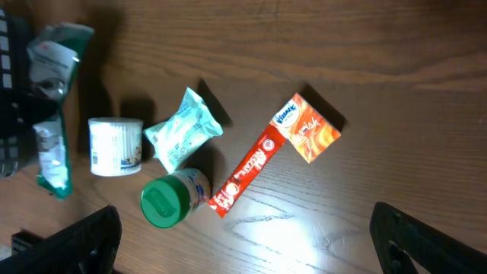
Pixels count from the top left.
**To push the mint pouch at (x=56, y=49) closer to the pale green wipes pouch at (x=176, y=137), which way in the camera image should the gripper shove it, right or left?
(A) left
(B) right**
(B)

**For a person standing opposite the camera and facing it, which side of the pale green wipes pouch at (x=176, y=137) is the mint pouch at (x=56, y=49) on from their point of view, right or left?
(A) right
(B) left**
(A)

